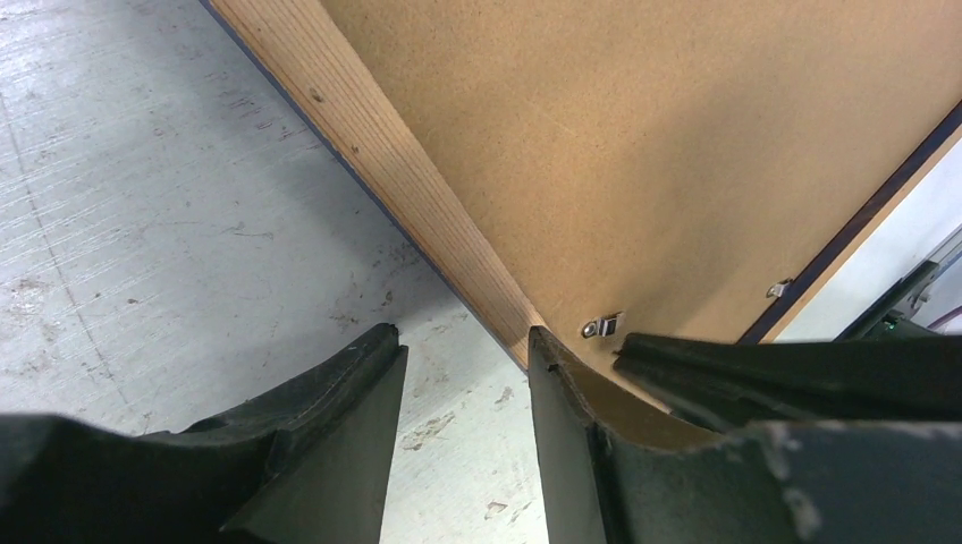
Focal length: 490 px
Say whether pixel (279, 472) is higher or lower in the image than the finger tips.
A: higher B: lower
B

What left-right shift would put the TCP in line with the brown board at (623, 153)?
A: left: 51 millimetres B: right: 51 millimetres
B

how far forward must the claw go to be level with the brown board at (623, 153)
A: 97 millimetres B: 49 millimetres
B

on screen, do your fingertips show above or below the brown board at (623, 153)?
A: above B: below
B

